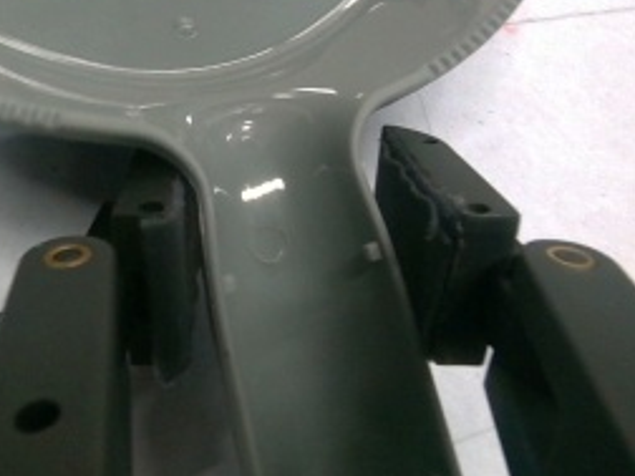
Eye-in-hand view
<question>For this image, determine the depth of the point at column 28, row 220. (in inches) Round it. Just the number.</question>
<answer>4</answer>
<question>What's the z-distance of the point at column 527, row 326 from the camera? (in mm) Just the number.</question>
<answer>70</answer>
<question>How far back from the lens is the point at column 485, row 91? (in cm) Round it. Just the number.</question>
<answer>14</answer>
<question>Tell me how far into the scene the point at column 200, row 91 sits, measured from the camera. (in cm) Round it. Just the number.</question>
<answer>10</answer>
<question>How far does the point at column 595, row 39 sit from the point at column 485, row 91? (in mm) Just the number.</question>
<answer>41</answer>
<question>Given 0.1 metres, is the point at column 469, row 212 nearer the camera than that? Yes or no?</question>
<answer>yes</answer>
